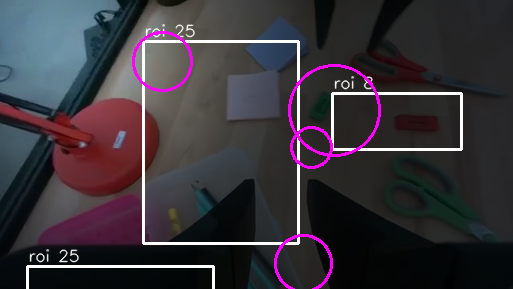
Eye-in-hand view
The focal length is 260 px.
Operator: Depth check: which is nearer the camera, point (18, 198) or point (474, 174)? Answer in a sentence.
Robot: Of point (18, 198) and point (474, 174), the camera is closer to point (474, 174).
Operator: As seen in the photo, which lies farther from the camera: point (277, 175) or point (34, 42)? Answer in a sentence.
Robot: As for point (277, 175) and point (34, 42), the farther away is point (34, 42).
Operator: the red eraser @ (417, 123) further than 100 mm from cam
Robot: Yes.
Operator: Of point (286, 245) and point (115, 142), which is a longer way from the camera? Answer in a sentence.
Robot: Between point (286, 245) and point (115, 142), the object deeper in the scene is point (115, 142).
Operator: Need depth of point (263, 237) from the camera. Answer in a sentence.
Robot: Point (263, 237) appears at a camera distance of 298 mm.
